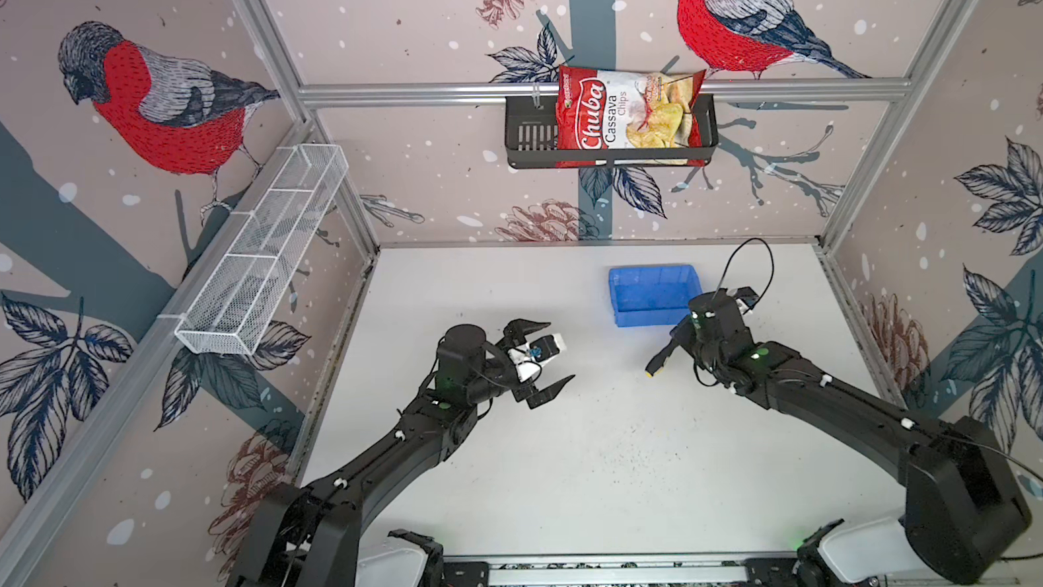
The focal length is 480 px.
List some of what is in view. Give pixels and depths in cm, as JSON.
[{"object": "red cassava chips bag", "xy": [599, 108], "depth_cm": 89.1}, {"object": "white wire mesh shelf", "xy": [240, 299], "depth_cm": 72.6}, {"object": "blue plastic bin", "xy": [642, 297], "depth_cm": 111.0}]
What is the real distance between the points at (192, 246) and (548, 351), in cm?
55.7
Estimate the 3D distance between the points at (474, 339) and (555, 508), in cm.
36.4
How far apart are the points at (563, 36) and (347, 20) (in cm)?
38.8
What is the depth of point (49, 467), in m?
0.515
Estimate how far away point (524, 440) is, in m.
0.909
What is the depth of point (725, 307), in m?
0.660
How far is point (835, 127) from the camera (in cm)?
103.2
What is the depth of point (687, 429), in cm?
91.6
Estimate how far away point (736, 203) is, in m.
1.197
